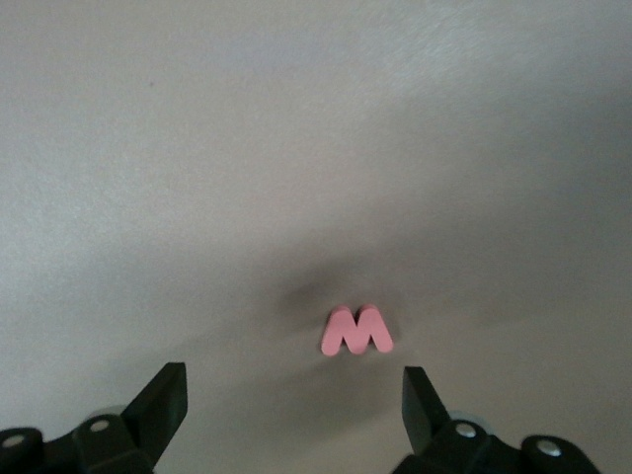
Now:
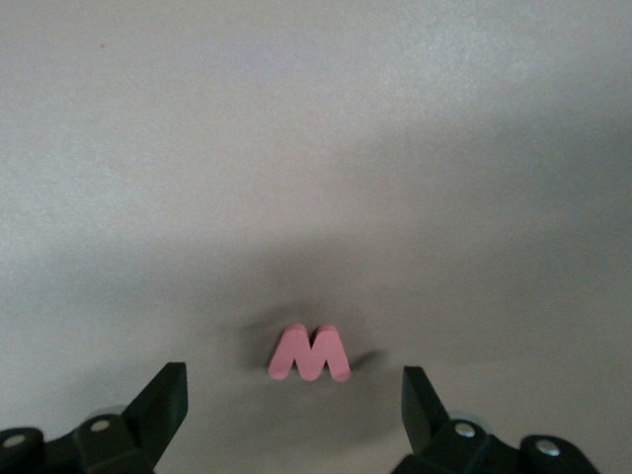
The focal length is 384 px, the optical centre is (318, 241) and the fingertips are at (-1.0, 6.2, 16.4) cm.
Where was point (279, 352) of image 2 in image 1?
[329, 332]
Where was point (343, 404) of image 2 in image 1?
[388, 372]
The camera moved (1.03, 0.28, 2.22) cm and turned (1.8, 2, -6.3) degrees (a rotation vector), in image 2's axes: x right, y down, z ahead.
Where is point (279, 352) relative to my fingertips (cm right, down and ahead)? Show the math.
In image 1: (329, 332)
Lens distortion: small
With the camera's turn undone = (329, 332) rotated by (-1.8, -2, 6.3) degrees = (305, 345)
Parallax in x = 305 - 279 = 26 px
Pixels from centre = 305 - 318 = -13 px
Depth = (focal length * move right - pixels from centre * move ahead) / parallax = (384 * 1.03 - (-13) * 2.22) / 26 = (395.52 - (-28.86)) / 26 = 424.38 / 26 = 16.3 cm
Right of the camera = (x - centre x) * depth / focal length = (279 - 318) * 16.3 / 384 = -1.7 cm
Down from the camera = (y - centre y) * depth / focal length = (352 - 241) * 16.3 / 384 = 4.7 cm
From the fingertips = (right, down, depth) - fingertips = (-1.7, 4.7, 16.3) - (-1.0, 6.2, 16.4) = (-0.7, -1.5, -0.1) cm
Between the fingers? maybe
